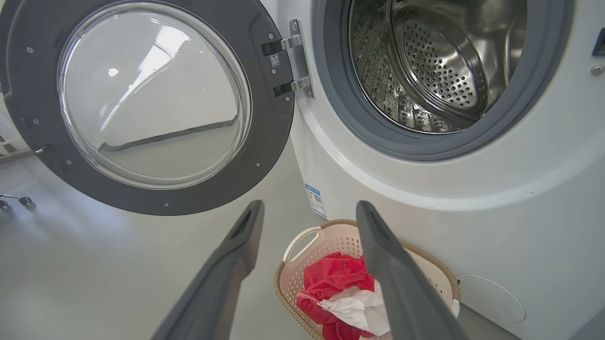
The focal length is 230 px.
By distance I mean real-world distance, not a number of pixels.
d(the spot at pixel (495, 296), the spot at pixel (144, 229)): 102.3 cm
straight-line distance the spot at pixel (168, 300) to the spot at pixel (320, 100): 61.1 cm
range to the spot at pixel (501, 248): 29.3 cm
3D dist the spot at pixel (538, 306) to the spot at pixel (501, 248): 9.6 cm
